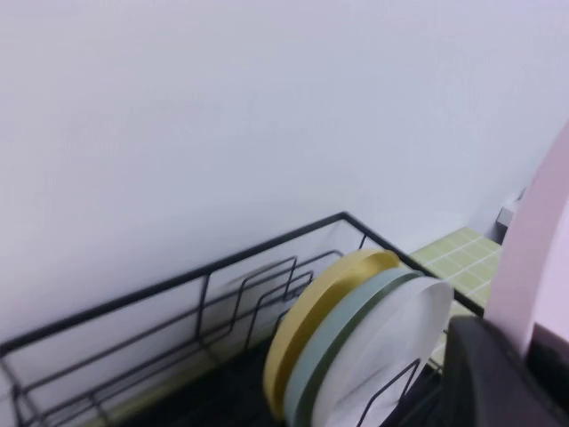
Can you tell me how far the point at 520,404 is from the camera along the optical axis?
77 millimetres

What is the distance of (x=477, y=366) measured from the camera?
8.9 cm

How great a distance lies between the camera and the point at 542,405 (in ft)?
0.250

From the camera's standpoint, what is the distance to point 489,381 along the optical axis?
0.084 meters

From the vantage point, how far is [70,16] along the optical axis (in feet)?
0.944

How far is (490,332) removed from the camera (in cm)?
10.1

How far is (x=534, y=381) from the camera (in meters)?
0.084

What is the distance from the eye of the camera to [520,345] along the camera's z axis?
98 millimetres

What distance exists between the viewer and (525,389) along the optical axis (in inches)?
3.18
